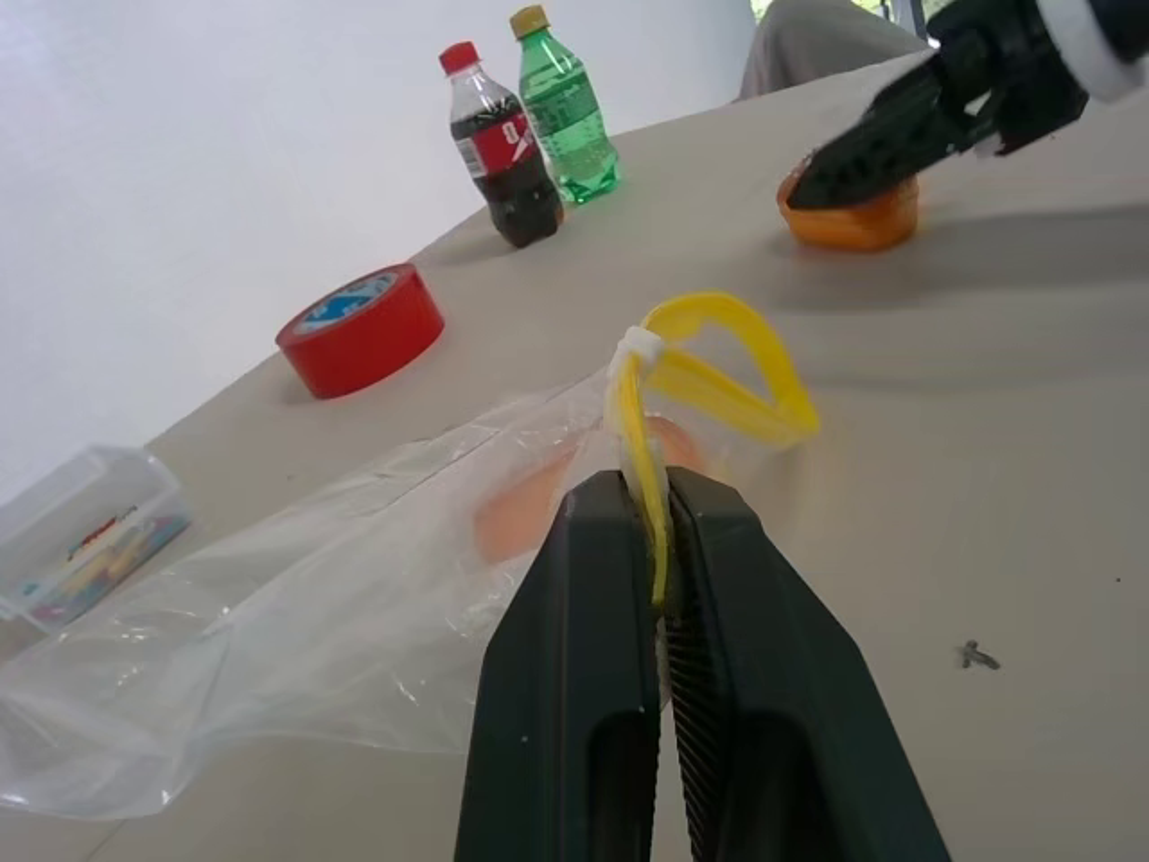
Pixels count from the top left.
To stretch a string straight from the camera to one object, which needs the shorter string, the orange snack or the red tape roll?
the orange snack
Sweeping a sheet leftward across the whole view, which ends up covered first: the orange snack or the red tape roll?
the orange snack
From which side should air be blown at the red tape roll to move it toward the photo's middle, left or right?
left
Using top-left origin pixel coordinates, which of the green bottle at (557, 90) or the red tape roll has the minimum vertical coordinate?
the green bottle
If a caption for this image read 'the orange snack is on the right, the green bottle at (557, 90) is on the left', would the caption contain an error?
no
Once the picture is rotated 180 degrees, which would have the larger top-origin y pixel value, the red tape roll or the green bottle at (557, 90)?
the green bottle
